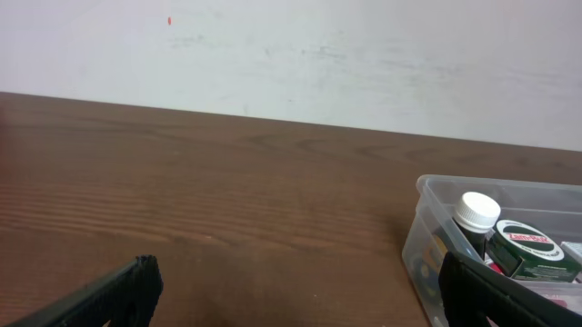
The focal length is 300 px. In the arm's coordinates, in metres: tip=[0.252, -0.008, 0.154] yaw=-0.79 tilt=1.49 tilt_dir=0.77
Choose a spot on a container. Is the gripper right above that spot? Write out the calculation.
Container: at (542, 204)
Where the gripper would land: below the image
Error right in the image ≈ 0.288 m
Error up in the image ≈ 0.188 m
Image right, in the arm's axes = (cos(yaw), sin(yaw)) = (cos(-0.79), sin(-0.79)) = (0.704, -0.710)
Image up, in the arm's axes = (-sin(yaw), cos(yaw)) = (0.710, 0.704)
Move = error right · image right + error up · image up = 0.288 · (0.704, -0.710) + 0.188 · (0.710, 0.704) = (0.336, -0.072) m
New position = tip + move = (0.252, -0.008) + (0.336, -0.072) = (0.588, -0.080) m
Length of the move = √(0.336² + (-0.072)²) = 0.344 m
Lined up (within 0.02 m)? 0.344 ≥ 0.02, so no
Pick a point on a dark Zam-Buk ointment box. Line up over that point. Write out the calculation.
Dark Zam-Buk ointment box: at (528, 255)
Where the gripper would land: below the image
Error right in the image ≈ 0.224 m
Error up in the image ≈ 0.116 m
Image right, in the arm's axes = (cos(yaw), sin(yaw)) = (cos(-0.79), sin(-0.79)) = (0.704, -0.710)
Image up, in the arm's axes = (-sin(yaw), cos(yaw)) = (0.710, 0.704)
Move = error right · image right + error up · image up = 0.224 · (0.704, -0.710) + 0.116 · (0.710, 0.704) = (0.240, -0.077) m
New position = tip + move = (0.252, -0.008) + (0.240, -0.077) = (0.492, -0.085) m
Length of the move = √(0.240² + (-0.077)²) = 0.252 m
Already lined up (within 0.02 m)? 0.252 ≥ 0.02, so no
